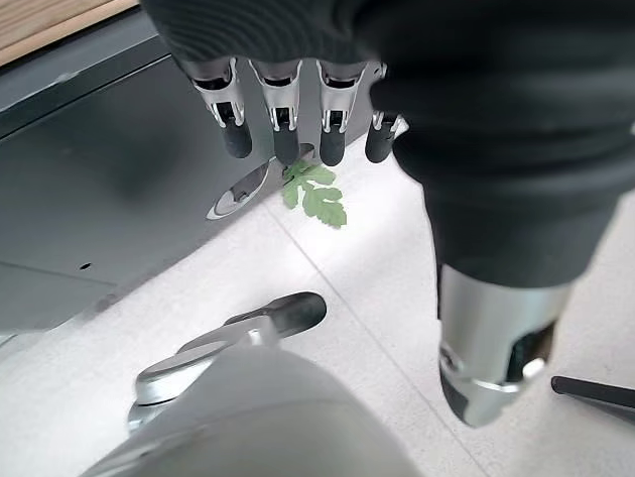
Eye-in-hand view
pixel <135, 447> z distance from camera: 6.6 in.
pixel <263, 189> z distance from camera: 26.0 in.
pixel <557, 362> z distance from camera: 23.7 in.
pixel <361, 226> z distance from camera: 25.8 in.
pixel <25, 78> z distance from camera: 6.7 in.
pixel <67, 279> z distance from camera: 13.5 in.
